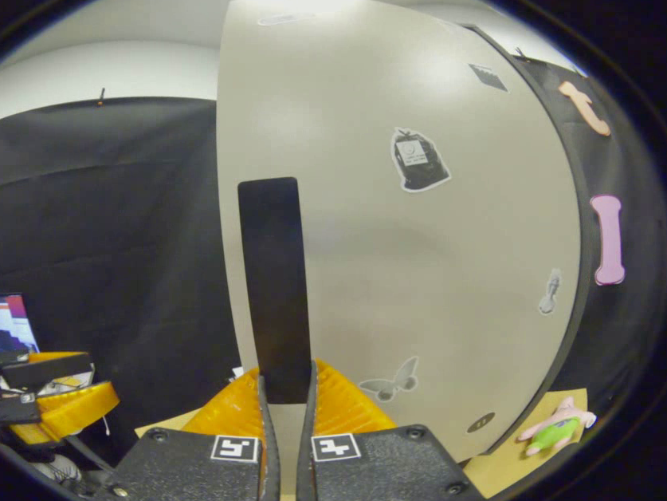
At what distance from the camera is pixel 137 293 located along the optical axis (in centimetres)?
51.6

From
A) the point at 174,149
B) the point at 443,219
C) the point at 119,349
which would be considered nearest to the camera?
the point at 443,219

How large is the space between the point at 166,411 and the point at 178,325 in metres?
0.348

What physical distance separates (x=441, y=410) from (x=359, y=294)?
0.477 ft

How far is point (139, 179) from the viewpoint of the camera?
1.725ft

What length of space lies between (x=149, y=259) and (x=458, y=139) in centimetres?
70.2

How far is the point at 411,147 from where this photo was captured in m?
0.164

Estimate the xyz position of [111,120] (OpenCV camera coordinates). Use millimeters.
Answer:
(-621, -474, 448)

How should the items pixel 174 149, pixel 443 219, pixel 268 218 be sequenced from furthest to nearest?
pixel 174 149 → pixel 443 219 → pixel 268 218

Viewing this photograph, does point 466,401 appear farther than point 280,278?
Yes

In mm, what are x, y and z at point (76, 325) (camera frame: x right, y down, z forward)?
(-658, 214, 383)

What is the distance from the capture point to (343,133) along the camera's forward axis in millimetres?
164

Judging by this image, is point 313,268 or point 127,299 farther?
point 127,299

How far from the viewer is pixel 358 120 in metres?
0.164

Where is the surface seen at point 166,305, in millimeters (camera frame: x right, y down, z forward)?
(-446, 167, 566)

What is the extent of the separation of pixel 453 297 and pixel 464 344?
0.044 meters

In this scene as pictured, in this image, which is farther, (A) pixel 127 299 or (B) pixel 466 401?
(A) pixel 127 299

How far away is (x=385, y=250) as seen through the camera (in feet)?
0.542

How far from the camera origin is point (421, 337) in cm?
16.7

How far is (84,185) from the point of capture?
41.5 centimetres

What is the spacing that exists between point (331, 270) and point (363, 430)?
4.49 inches

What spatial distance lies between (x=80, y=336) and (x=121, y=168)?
21.44 inches

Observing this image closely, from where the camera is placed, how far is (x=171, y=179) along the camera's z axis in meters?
0.586
